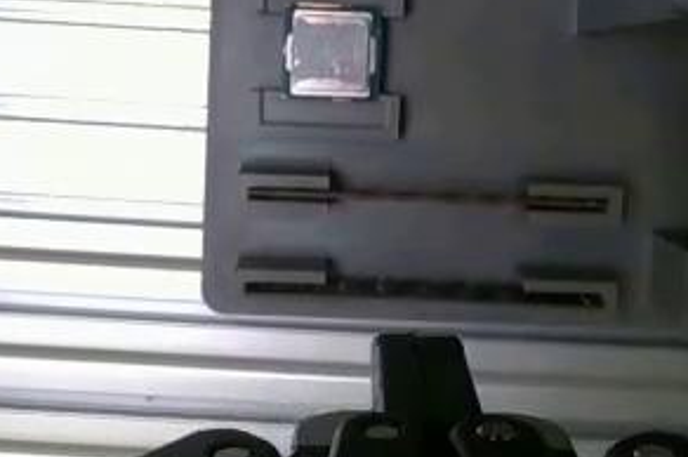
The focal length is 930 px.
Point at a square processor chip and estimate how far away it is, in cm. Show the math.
Location: (333, 41)
Edge pixels: (283, 50), (377, 55)
Apparent span = √((377 − 283)² + (55 − 50)²) = 94 px
Real span ≈ 3.6 cm
Depth = focal length × real span / apparent span = 930 × 3.6 / 94 = 35.6 cm
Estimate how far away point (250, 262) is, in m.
0.35
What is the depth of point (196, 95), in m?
0.37
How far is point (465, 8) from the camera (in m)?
0.36
